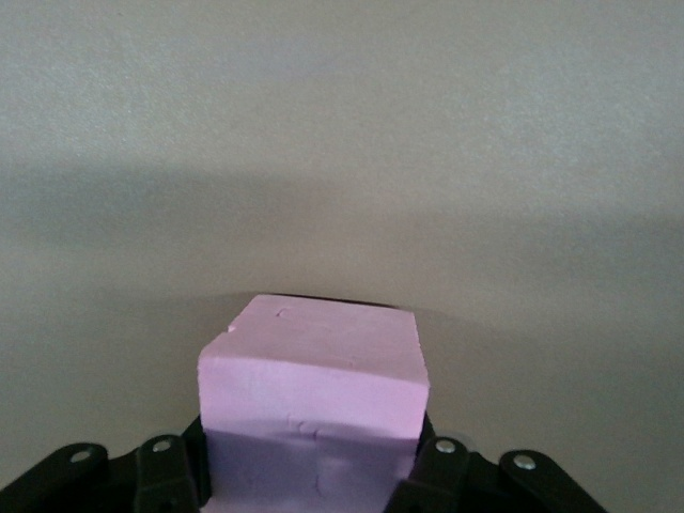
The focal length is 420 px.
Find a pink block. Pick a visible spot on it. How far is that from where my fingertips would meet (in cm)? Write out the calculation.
Where the fingertips would meet: pixel (319, 417), depth ~ 16.4 cm
Pink block: pixel (314, 385), depth ~ 11.2 cm
Ahead = object depth - fingertip depth = 11.2 - 16.4 = -5.2 cm
Right of the fingertips ~ 0.2 cm
Down from the fingertips ~ -2.9 cm
Straight-line distance = sqrt(ahead**2 + right**2 + down**2) = sqrt((-5.2)**2 + 0.2**2 + (-2.9)**2) = 6.0 cm
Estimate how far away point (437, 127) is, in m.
0.157
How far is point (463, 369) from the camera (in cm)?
17.8
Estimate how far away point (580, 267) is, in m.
0.168
